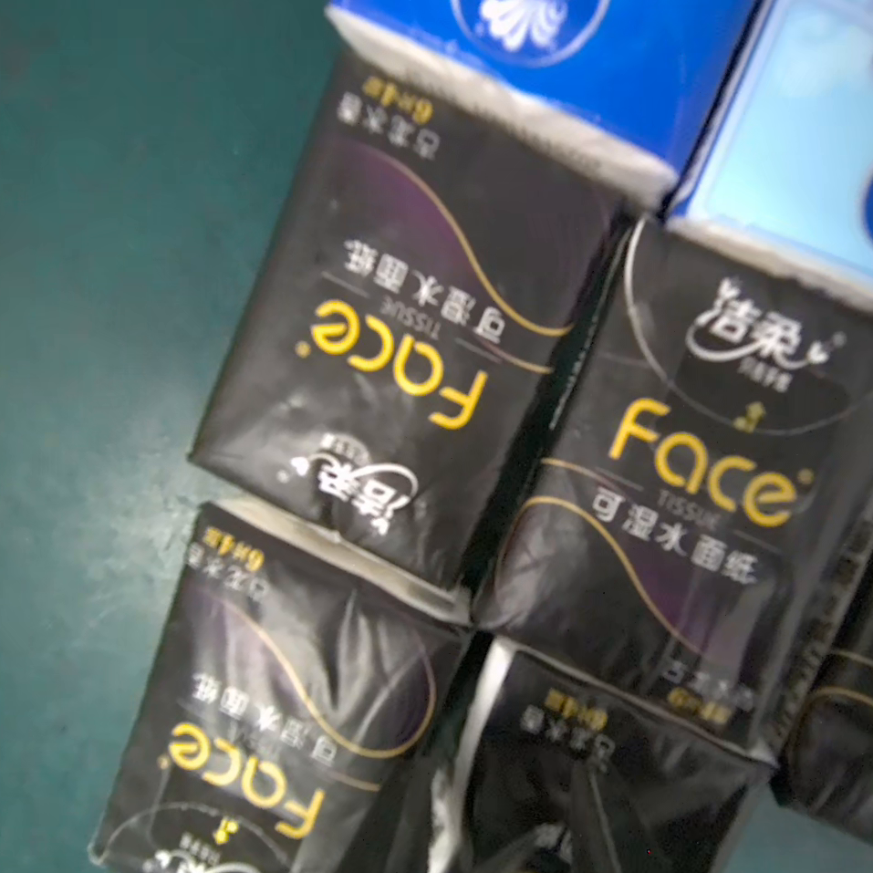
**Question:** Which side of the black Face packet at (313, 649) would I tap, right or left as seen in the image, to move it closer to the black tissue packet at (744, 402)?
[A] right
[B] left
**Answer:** [B] left

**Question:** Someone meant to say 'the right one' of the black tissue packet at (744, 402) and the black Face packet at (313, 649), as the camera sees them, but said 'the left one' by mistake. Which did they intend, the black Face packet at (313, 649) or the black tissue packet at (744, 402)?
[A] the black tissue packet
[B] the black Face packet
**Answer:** [A] the black tissue packet

